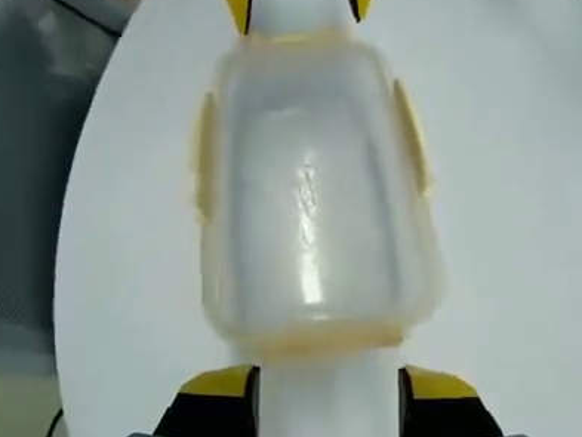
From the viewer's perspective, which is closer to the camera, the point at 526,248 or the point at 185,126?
the point at 526,248

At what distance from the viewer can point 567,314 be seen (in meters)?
0.171

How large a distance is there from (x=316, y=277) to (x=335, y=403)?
0.083 meters

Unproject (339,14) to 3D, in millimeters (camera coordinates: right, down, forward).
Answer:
(47, -223, 286)

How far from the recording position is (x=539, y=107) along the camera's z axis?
239mm

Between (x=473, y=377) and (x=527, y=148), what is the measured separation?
206 mm

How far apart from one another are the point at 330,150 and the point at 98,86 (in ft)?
0.874

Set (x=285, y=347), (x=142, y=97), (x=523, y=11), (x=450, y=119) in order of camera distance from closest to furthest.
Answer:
(x=285, y=347) → (x=450, y=119) → (x=142, y=97) → (x=523, y=11)

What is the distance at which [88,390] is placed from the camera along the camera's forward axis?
7.02 inches

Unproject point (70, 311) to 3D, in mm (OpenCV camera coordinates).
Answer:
(-181, 72, 199)

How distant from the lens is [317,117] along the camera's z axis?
0.238 meters

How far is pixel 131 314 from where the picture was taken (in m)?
0.197

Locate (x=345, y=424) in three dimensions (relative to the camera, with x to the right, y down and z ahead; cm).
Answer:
(3.2, 13.0, 16.5)

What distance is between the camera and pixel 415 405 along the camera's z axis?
7.7 cm

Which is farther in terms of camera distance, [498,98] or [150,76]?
[150,76]

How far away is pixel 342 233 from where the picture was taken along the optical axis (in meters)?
0.207

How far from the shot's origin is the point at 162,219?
218 millimetres

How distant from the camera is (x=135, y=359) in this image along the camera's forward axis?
0.186 m

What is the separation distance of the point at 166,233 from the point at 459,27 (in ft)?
1.230

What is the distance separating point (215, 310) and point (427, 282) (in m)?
0.141

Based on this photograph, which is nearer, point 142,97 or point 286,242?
point 286,242

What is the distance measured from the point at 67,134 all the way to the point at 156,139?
0.473 ft

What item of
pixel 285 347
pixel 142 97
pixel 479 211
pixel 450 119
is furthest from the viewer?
pixel 142 97
